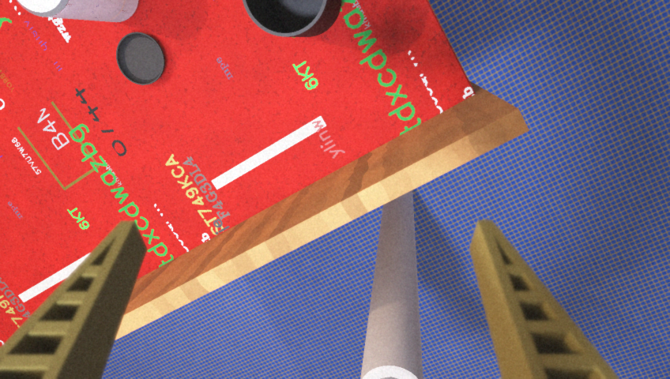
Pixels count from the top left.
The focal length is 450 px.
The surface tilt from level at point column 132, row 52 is 0°.
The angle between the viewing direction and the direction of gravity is 20°.
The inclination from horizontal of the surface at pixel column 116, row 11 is 90°.
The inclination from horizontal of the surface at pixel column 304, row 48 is 0°.
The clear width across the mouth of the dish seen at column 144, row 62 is 6 cm.
